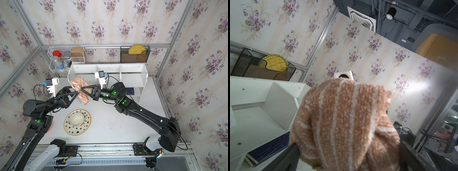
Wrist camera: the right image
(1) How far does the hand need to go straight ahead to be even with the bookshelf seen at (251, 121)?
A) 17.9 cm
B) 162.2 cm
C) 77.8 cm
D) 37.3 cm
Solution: A
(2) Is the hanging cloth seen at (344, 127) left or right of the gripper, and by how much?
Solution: Left 0.4 cm.
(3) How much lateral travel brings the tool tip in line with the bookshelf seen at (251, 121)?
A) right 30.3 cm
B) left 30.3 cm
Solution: B
